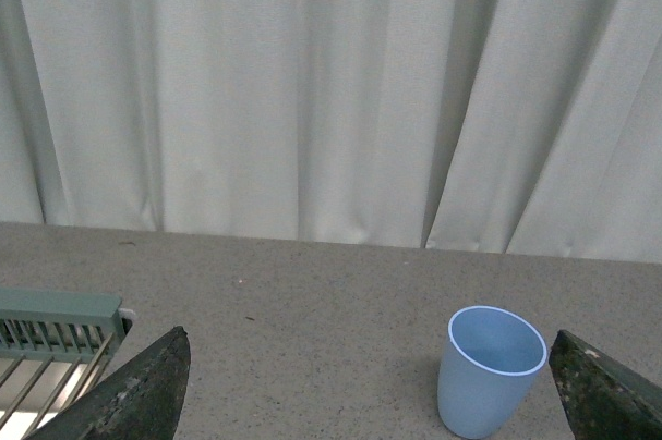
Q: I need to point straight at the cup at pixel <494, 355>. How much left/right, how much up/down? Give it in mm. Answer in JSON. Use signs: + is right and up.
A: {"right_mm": 147, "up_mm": -208}
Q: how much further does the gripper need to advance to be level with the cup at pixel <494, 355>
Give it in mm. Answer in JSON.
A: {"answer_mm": 226}
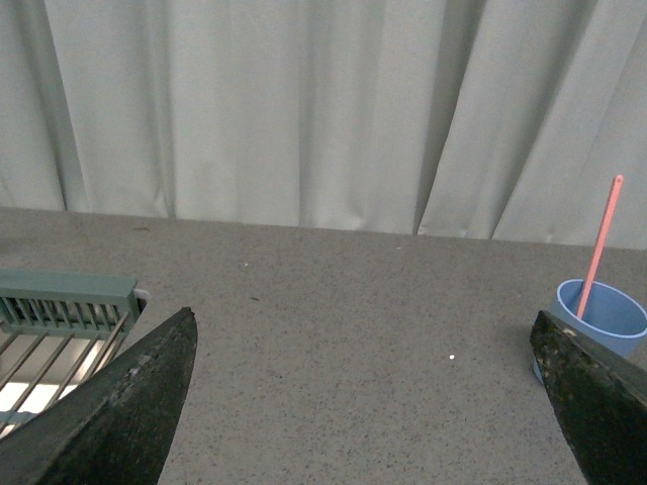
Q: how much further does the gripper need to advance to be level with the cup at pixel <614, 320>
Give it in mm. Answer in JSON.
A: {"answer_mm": 241}
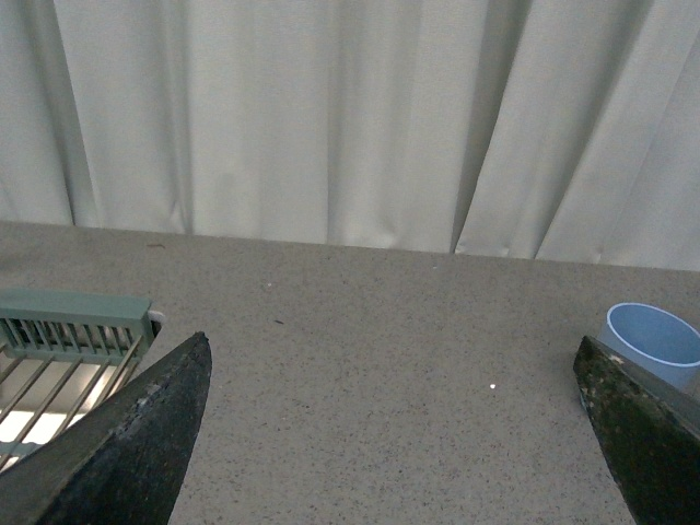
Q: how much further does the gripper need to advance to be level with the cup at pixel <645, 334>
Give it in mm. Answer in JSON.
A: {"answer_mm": 256}
